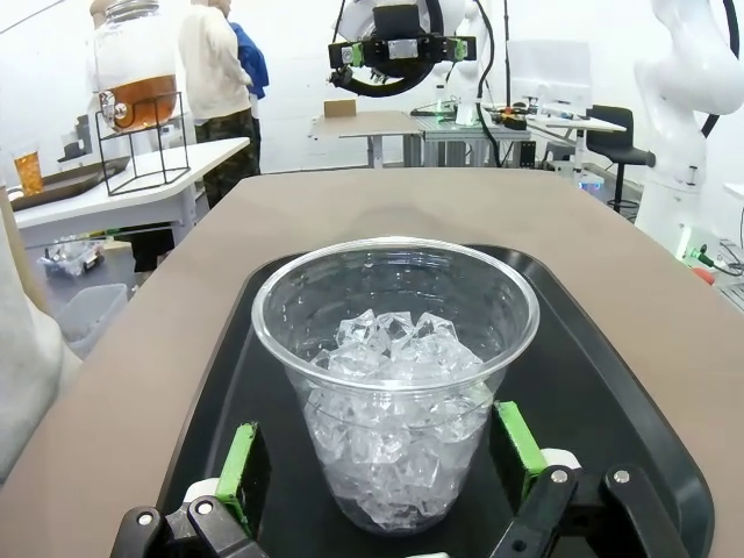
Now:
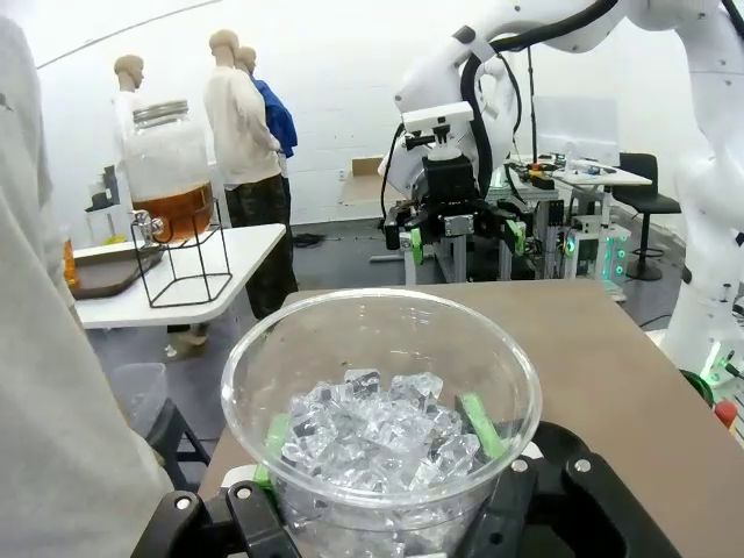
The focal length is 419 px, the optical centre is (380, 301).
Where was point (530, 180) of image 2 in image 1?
[503, 122]
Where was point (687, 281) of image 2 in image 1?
[652, 166]
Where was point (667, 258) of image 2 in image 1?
hidden
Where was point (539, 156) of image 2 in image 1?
[513, 104]
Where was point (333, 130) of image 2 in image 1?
[306, 78]
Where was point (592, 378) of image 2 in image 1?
[552, 227]
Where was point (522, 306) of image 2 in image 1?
[480, 180]
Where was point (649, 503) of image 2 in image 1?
[625, 321]
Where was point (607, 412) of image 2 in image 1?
[569, 249]
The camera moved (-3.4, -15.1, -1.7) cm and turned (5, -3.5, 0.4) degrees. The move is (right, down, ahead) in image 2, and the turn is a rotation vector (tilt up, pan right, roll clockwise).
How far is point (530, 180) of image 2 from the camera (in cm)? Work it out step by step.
Match in image 1: (503, 122)
Lens distortion: too large to triangulate
Estimated depth ≈ 226.7 cm
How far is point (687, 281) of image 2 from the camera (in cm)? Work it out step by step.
Match in image 1: (652, 166)
Lens distortion: too large to triangulate
Estimated depth ≈ 59.4 cm
